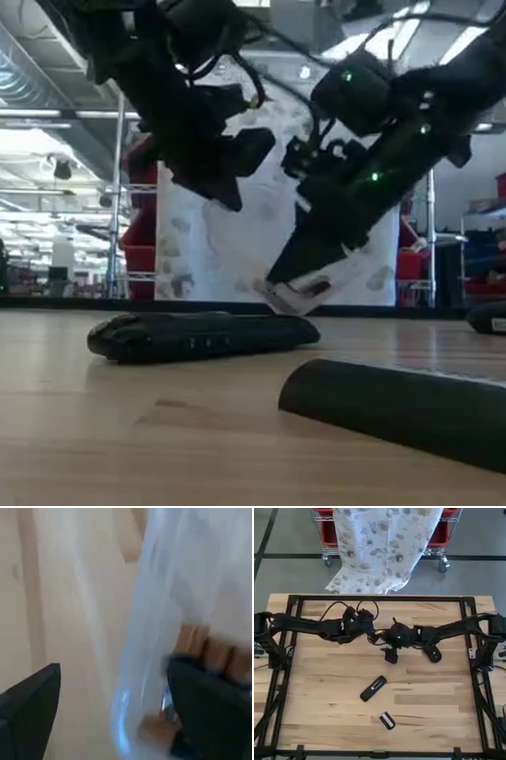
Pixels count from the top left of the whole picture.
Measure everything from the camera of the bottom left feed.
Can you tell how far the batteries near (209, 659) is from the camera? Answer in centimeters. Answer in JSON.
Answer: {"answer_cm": 12.0}
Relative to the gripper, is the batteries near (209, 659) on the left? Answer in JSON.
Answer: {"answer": false}
